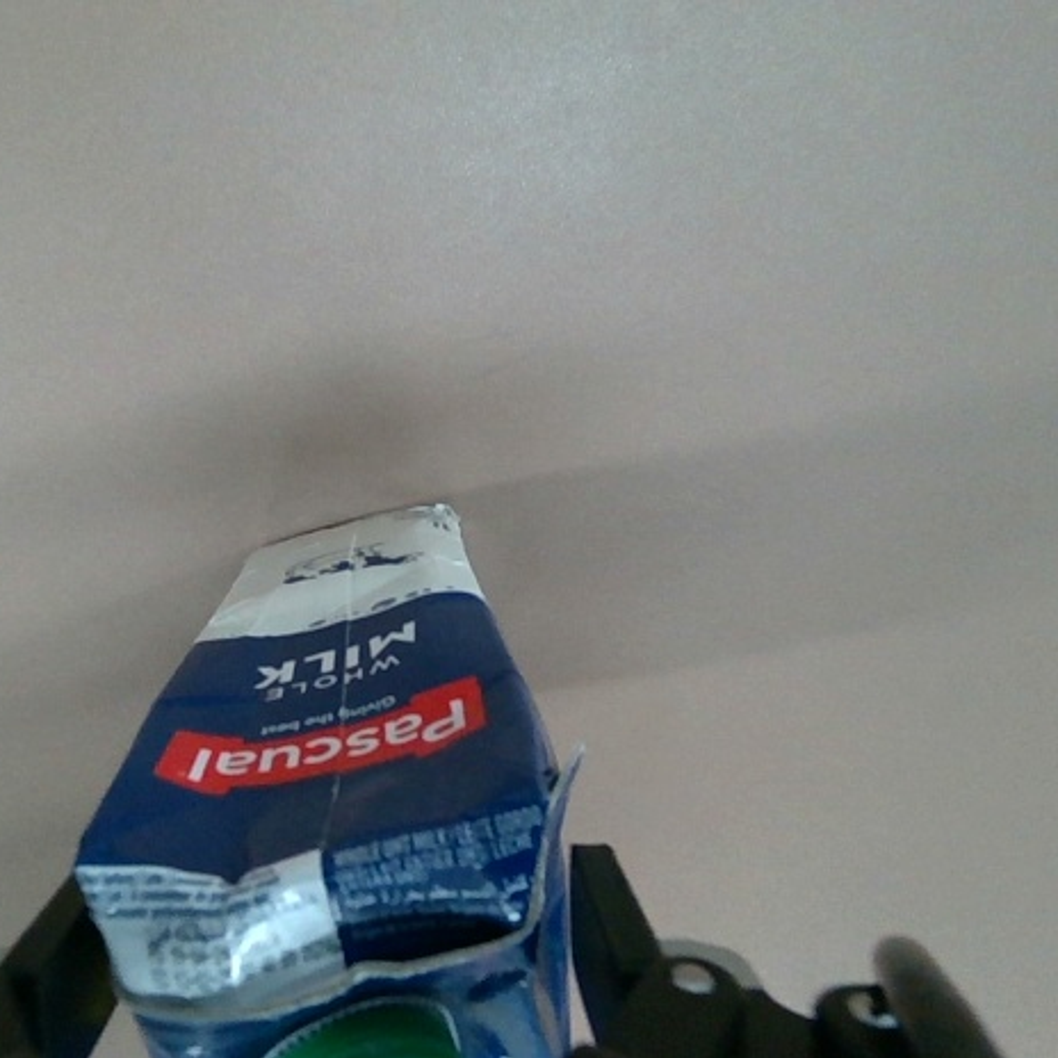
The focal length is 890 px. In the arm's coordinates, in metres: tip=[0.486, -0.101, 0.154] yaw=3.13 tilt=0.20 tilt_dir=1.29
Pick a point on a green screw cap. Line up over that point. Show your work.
Green screw cap: at (391, 1047)
Spot straight below the gripper: (351, 872)
Offset right in the picture ≈ 0.010 m
Offset up in the picture ≈ 0.007 m (as if seen from straight overhead; perspective puts the point's pixel below the landing spot)
Picture right, in the arm's axes = (cos(yaw), sin(yaw)) = (cos(3.13), sin(3.13)) = (-1.000, 0.012)
Picture up, in the arm's axes = (-sin(yaw), cos(yaw)) = (-0.012, -1.000)
Move = offset right × picture right + offset up × picture up = 0.010 × (-1.000, 0.012) + 0.007 × (-0.012, -1.000) = (-0.010, -0.007) m
Goal = tip + move = (0.486, -0.101) + (-0.010, -0.007) = (0.476, -0.108) m
Distance to move = √((-0.010)² + (-0.007)²) = 0.012 m
Lined up already (within 0.02 m)? 0.012 < 0.02, so yes
